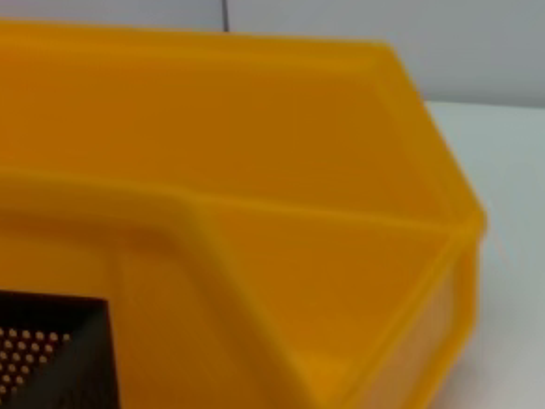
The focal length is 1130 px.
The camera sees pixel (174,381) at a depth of 30 cm.
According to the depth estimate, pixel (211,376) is 29 cm from the camera.
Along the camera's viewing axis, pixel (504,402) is 40 cm out.
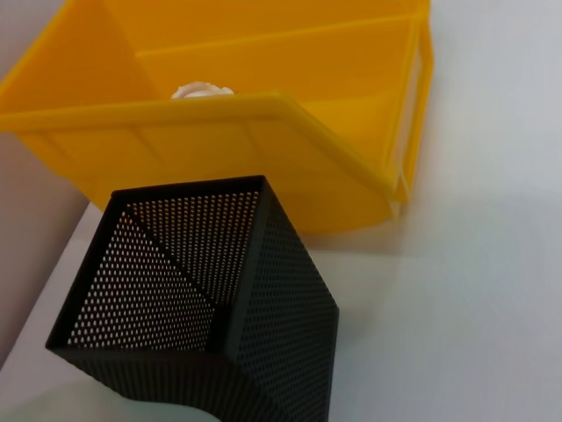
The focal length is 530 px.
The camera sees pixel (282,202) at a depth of 29 cm.
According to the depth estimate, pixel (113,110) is 25 cm from the camera.
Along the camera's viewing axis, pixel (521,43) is 36 cm out.
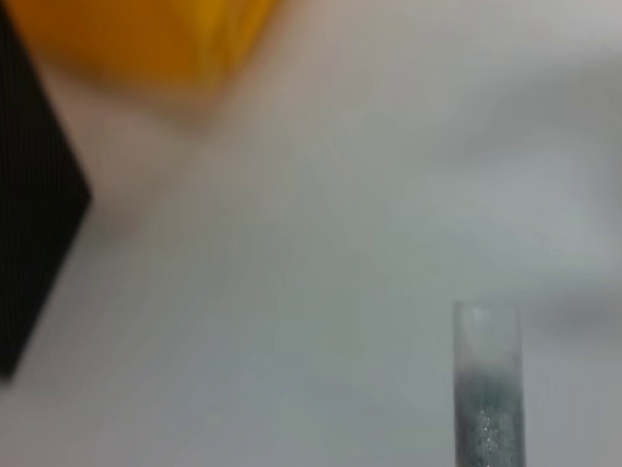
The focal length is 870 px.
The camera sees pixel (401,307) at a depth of 29 cm.
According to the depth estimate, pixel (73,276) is 30 cm from the camera.
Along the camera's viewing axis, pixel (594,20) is 34 cm out.
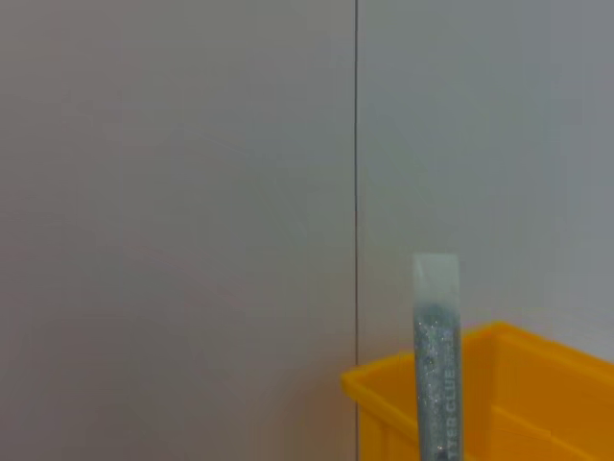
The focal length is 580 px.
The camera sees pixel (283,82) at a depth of 34 cm.
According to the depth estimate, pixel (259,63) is 33 cm from the camera.
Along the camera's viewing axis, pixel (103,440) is 32 cm out.
